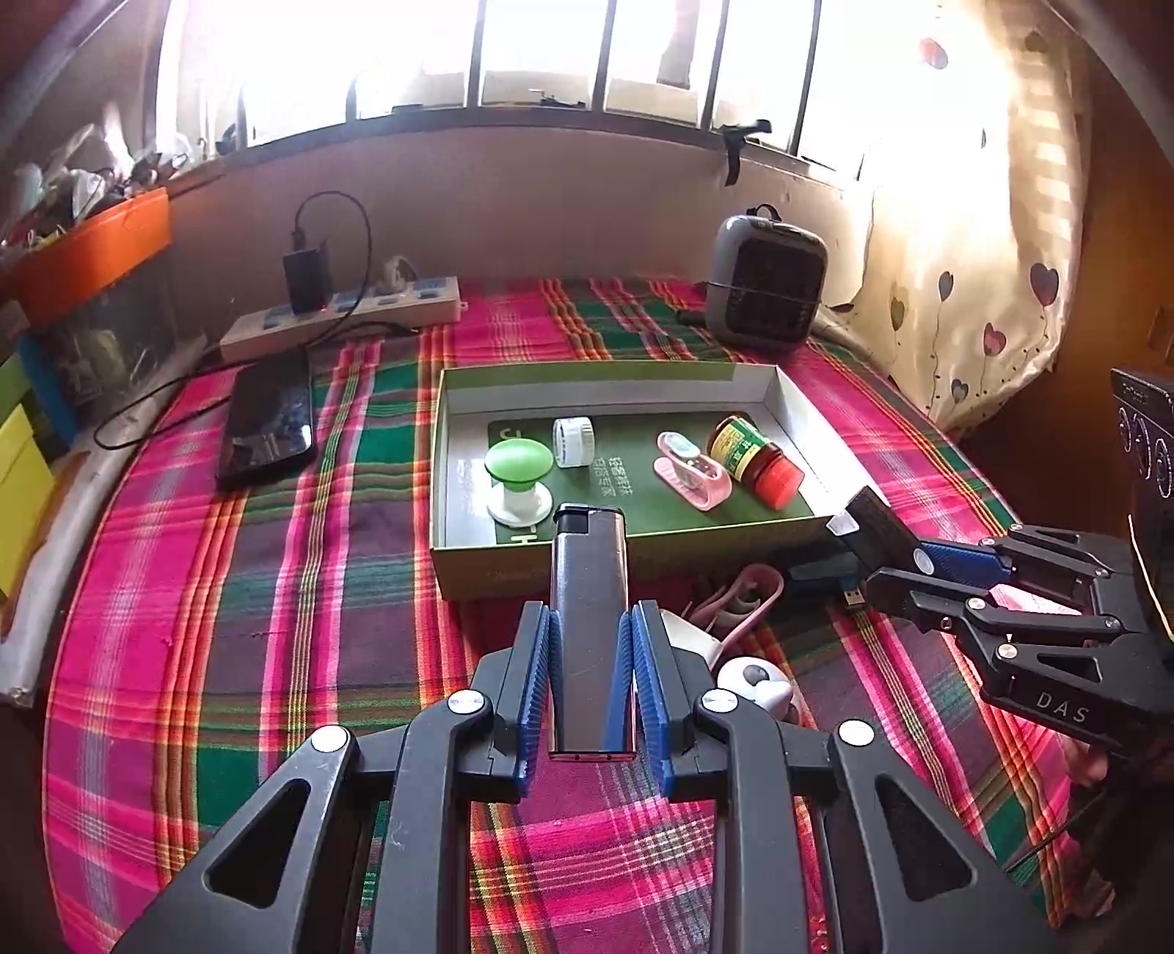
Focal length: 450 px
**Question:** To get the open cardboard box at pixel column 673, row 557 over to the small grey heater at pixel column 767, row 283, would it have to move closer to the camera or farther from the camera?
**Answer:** farther

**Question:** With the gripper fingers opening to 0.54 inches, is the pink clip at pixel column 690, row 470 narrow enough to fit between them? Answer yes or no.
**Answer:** no

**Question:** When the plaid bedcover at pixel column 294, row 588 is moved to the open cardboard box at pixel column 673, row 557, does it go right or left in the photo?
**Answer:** right

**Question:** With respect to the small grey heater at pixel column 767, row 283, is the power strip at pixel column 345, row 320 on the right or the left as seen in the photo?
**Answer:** left

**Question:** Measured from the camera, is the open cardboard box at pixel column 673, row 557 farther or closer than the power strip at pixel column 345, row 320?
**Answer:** closer

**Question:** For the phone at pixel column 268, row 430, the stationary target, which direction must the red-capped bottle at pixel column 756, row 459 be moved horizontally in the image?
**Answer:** left

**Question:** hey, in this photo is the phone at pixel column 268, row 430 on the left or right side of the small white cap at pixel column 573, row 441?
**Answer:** left

